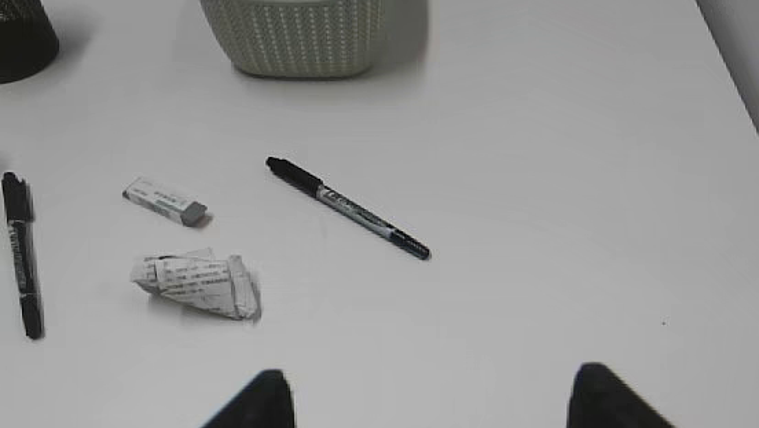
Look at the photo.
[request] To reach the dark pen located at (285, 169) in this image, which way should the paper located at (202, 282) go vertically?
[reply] up
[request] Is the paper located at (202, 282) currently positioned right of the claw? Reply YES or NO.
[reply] NO.
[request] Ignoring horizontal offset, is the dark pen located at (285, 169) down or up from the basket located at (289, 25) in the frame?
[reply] down
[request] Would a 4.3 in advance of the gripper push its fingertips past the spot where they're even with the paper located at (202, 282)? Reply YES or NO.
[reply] NO.
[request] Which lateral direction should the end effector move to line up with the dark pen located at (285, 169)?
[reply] left
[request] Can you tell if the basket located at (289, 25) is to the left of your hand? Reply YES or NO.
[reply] YES.
